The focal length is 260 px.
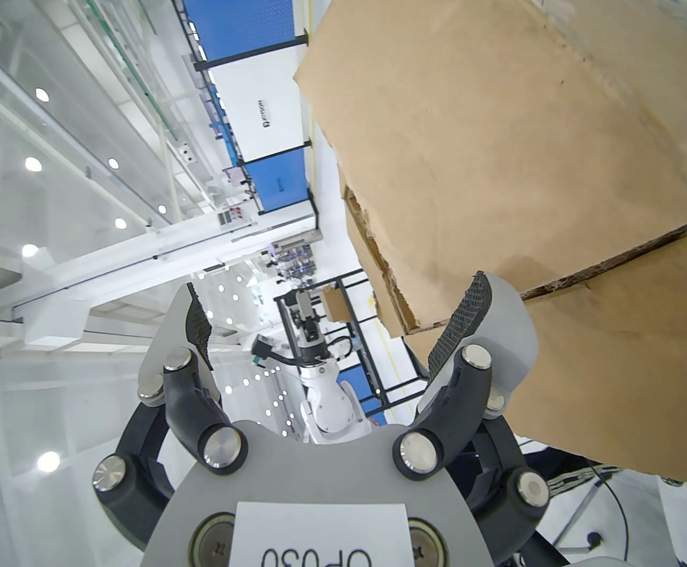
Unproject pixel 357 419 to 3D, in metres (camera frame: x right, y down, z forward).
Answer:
(0.051, 0.299, 0.502)

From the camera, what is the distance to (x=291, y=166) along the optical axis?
412.5 centimetres

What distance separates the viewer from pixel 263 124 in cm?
328.0

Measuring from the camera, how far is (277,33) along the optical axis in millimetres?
2383

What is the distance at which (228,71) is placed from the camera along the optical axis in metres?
2.557

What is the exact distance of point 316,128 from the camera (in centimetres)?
322.4

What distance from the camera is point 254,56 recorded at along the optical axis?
2512mm

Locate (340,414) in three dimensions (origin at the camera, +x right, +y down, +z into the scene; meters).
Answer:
(0.015, 0.268, 0.469)

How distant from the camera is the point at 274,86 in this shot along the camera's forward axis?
9.438ft

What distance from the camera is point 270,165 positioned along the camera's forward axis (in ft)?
12.957

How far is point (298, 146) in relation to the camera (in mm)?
3822

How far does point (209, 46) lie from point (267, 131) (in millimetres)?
1174

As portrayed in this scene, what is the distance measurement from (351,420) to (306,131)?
3900mm

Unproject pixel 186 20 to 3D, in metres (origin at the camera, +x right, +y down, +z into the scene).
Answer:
(-1.253, -2.173, 2.041)
